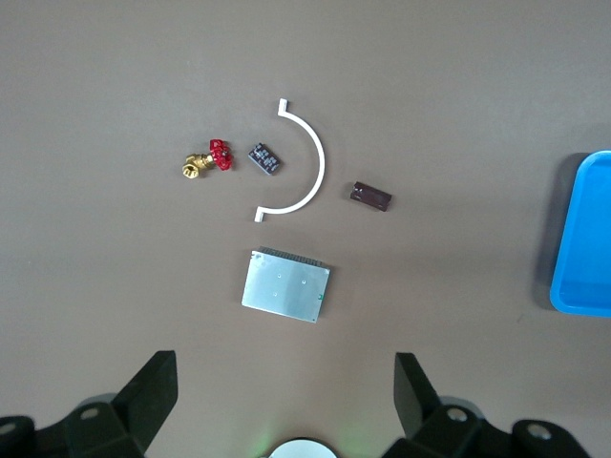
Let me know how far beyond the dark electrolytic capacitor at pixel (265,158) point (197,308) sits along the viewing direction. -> ~8.9 cm
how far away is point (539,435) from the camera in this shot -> ~9.3 cm
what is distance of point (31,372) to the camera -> ~71.3 cm
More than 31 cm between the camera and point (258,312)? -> Yes
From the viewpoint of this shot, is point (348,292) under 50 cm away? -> No
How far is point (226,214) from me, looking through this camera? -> ~63.0 cm
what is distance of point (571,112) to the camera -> ~56.5 cm
